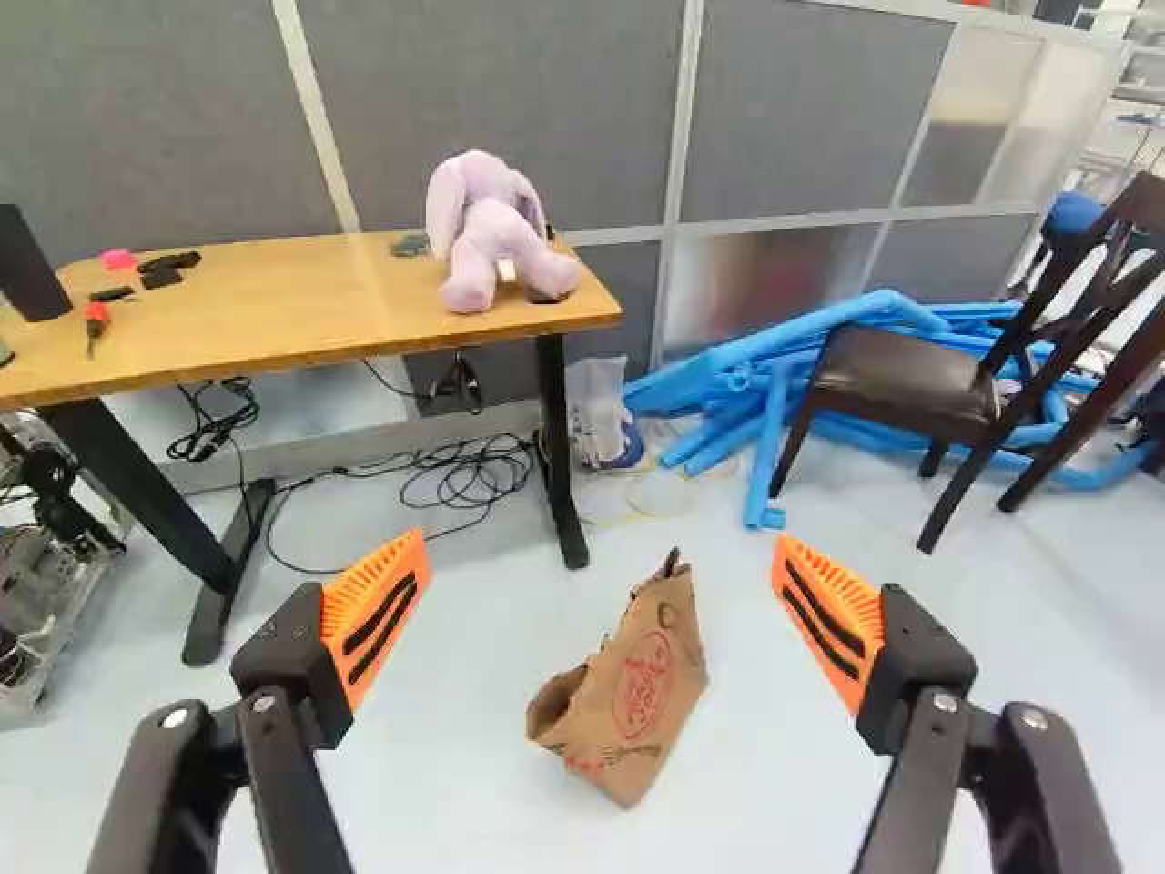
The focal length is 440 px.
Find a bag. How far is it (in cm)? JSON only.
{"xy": [643, 696], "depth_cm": 77.9}
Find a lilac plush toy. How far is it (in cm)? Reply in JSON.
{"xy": [481, 237], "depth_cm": 70.2}
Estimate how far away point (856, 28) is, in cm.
115.2
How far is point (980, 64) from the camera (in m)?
1.292
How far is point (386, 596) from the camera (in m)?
0.146
